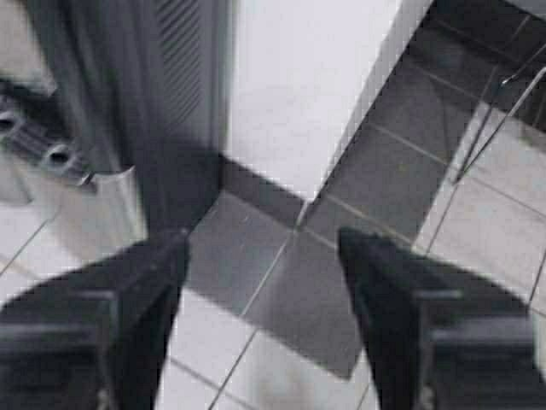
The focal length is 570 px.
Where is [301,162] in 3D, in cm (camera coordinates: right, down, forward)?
(5.5, -11.6, 113.9)

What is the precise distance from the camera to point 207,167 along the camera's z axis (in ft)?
4.03

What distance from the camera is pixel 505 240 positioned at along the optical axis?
1.47m

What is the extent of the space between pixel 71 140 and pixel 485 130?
119.3cm

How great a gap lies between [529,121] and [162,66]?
1.25 metres

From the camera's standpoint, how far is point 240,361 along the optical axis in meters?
1.26

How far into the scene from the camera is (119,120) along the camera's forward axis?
2.465 feet

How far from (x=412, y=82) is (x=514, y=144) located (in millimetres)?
337

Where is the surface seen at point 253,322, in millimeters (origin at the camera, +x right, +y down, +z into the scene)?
(-46, 232, 1304)

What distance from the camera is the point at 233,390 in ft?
4.06

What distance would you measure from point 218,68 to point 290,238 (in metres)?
0.53

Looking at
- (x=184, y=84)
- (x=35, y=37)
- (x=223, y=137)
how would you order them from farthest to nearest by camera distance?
(x=223, y=137) → (x=184, y=84) → (x=35, y=37)

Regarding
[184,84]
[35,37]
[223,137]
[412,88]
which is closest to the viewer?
[35,37]

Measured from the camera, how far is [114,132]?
77.1cm

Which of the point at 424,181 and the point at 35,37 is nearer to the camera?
the point at 35,37

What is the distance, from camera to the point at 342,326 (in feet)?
4.35

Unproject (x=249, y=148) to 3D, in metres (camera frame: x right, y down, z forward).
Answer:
(-0.050, -0.150, 1.184)

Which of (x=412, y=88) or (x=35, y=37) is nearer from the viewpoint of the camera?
(x=35, y=37)

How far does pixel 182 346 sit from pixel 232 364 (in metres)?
0.12

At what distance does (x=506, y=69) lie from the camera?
5.658ft

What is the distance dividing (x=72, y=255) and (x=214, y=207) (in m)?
0.35

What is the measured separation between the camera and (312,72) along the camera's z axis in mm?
908
